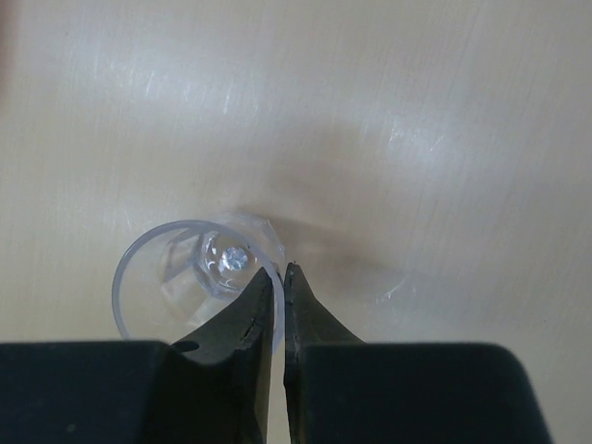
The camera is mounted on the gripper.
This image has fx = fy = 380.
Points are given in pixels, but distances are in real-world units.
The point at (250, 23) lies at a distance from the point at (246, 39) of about 0.3 inches.
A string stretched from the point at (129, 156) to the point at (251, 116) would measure 2.8 inches.
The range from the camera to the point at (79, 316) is 9.0 inches.
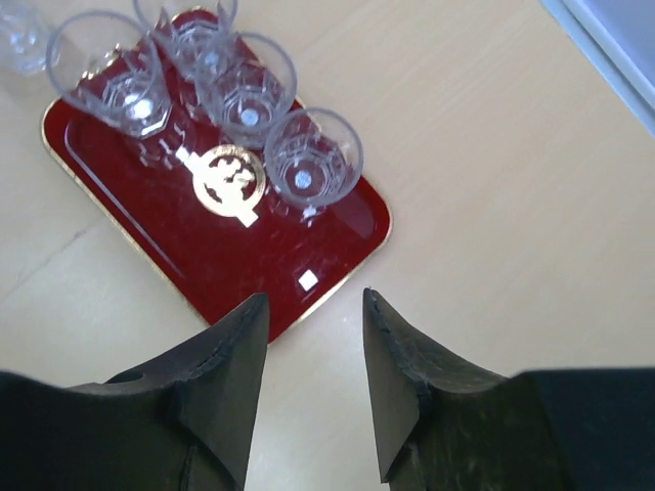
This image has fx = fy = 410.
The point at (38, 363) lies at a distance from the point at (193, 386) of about 11.9 inches.
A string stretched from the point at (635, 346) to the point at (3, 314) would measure 20.8 inches.
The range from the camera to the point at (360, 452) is 12.8 inches.
